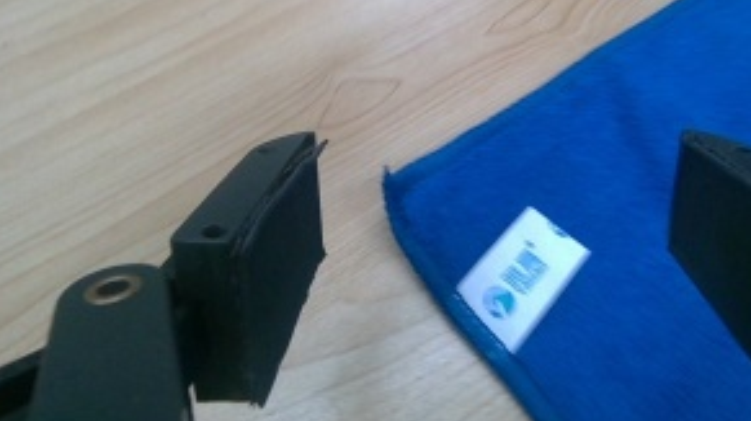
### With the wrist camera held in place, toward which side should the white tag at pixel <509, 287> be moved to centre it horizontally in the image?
left

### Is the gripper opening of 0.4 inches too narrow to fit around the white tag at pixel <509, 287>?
yes

